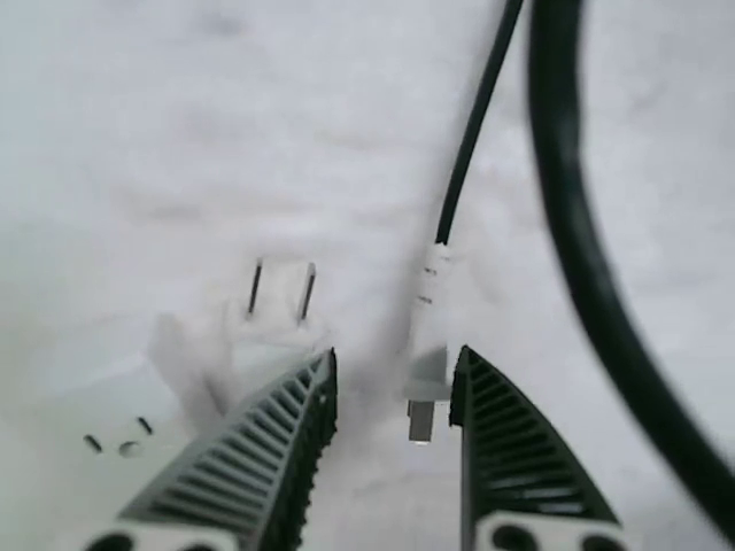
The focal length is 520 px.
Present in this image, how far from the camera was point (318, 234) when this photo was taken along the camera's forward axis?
125 millimetres

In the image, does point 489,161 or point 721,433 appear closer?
point 489,161

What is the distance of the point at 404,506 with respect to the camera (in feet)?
0.610

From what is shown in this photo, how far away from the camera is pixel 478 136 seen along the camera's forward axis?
0.124m

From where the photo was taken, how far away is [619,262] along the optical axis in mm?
153

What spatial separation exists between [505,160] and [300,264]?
0.057 meters

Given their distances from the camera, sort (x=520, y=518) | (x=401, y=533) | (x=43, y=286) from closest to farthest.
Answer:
1. (x=520, y=518)
2. (x=43, y=286)
3. (x=401, y=533)

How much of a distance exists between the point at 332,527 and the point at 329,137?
13.5 cm

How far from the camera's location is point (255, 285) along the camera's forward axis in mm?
128

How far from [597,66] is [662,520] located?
0.670ft

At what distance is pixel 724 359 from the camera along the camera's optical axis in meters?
0.185

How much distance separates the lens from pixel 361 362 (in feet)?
0.483

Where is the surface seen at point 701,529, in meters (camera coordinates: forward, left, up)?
(0.241, -0.160, -0.122)

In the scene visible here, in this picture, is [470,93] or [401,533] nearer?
[470,93]

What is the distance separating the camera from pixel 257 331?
13.5 cm

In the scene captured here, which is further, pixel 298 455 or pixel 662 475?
pixel 662 475

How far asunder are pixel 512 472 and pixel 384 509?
0.349 ft

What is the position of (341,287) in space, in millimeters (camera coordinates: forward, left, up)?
(133, 4, -5)

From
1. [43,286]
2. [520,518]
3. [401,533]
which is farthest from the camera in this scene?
[401,533]

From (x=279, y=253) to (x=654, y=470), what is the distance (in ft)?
0.597

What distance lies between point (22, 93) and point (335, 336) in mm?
88

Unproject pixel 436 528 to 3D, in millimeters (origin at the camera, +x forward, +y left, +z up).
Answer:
(195, -30, -97)

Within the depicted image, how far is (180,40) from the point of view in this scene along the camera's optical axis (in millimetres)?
100
